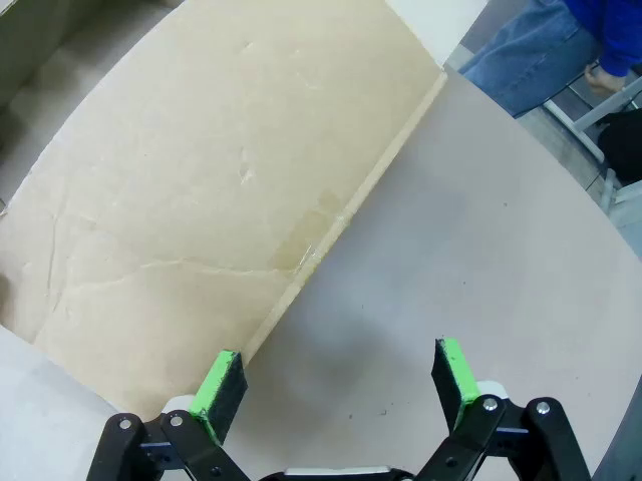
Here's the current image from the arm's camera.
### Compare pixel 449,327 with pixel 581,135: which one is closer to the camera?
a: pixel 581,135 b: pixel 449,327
b

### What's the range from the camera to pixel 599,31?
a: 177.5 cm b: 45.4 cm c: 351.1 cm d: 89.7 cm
b

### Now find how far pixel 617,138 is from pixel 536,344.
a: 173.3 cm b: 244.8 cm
a

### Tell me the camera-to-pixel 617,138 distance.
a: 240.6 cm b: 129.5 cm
b

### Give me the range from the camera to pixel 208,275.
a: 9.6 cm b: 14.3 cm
b

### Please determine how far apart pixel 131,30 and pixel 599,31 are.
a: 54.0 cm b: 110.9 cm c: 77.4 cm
c

